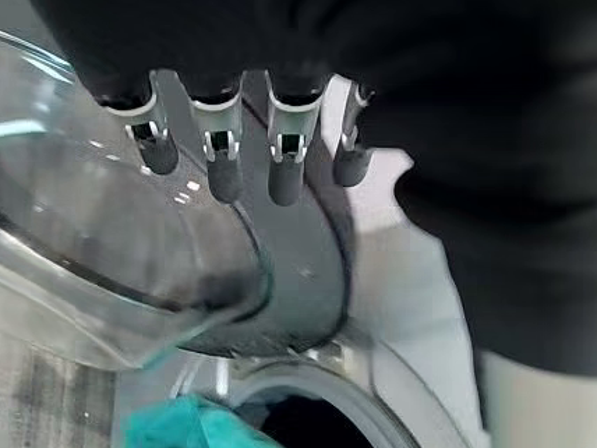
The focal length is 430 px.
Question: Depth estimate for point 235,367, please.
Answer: 0.512 metres

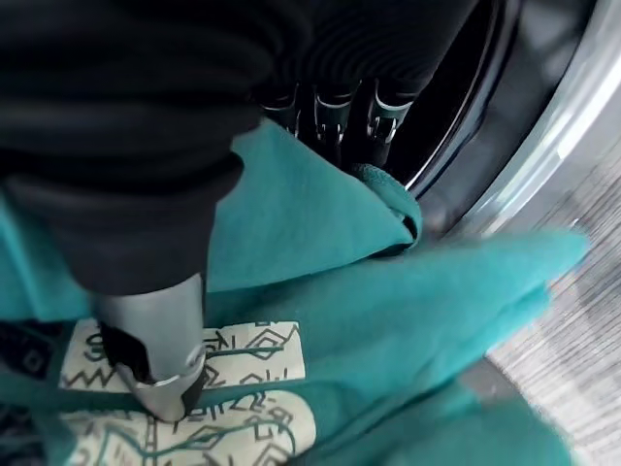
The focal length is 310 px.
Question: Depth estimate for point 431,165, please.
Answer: 0.309 metres

